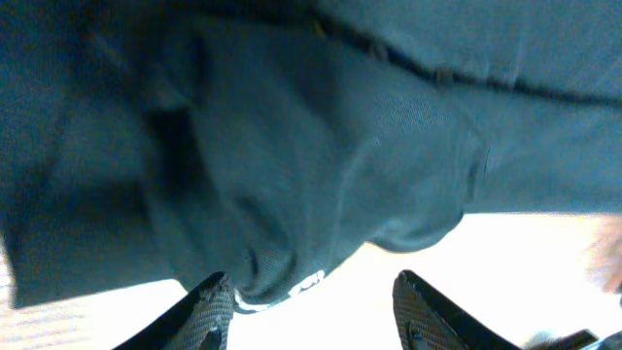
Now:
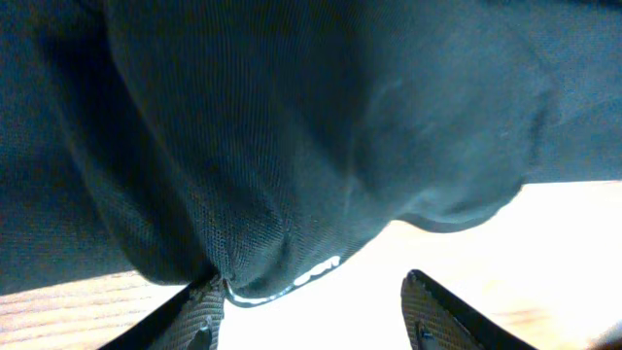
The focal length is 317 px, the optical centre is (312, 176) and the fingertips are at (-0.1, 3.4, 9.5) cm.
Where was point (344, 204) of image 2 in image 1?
[333, 230]
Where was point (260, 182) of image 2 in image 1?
[280, 213]
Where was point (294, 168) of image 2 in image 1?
[305, 203]
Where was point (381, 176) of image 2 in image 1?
[360, 208]
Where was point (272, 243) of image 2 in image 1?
[284, 258]
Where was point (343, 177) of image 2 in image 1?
[335, 210]
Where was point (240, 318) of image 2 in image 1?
[245, 323]
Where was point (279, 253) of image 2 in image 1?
[287, 266]
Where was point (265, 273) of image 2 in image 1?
[273, 283]
